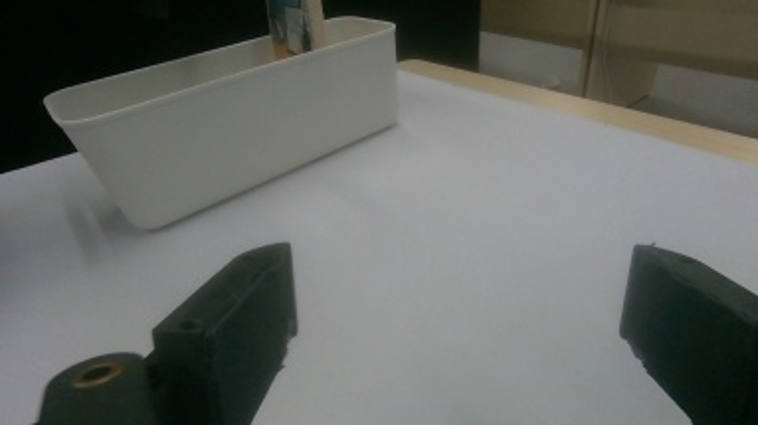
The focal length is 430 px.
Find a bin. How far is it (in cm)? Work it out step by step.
Location: (226, 109)
Edge pixels: (89, 166), (395, 56)
Size in pixels = sqrt((395 - 89)**2 + (166 - 56)**2) = 325 px
True size ~ 26.3 cm
Distance = focal length * true size / size in pixels = 430 * 26.3 / 325 = 34.8 cm
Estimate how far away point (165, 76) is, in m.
0.375
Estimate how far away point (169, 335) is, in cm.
6.3
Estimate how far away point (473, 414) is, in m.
0.196
